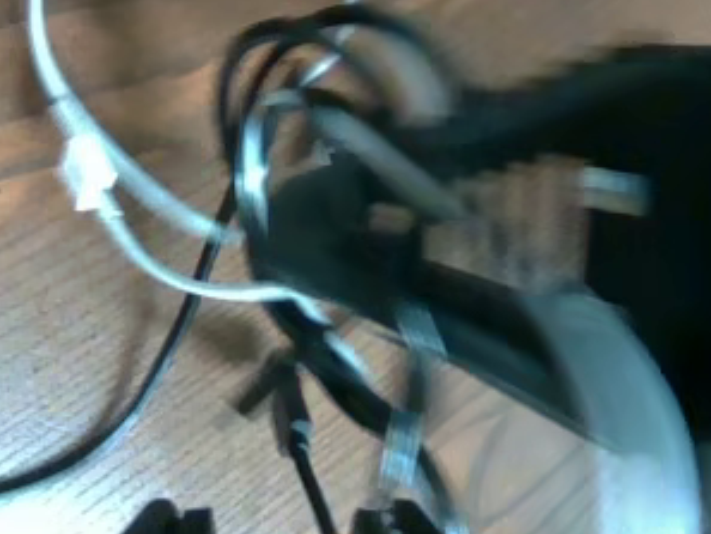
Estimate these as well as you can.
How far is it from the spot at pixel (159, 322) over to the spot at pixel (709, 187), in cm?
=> 17.4 cm
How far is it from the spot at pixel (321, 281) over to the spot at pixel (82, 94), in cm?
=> 11.4 cm
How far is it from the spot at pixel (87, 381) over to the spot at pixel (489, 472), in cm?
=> 20.9 cm
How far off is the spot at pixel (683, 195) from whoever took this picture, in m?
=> 0.122 m
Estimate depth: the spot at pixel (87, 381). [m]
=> 0.231 m
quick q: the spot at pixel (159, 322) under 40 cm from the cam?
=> yes
